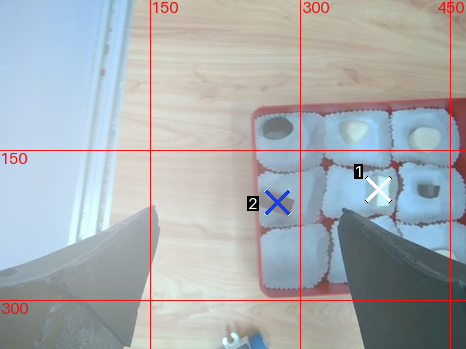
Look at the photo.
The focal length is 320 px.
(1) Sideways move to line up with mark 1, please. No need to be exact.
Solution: Right 15 cm
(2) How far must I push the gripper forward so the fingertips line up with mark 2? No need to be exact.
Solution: 13 cm
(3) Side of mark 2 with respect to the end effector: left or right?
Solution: Right
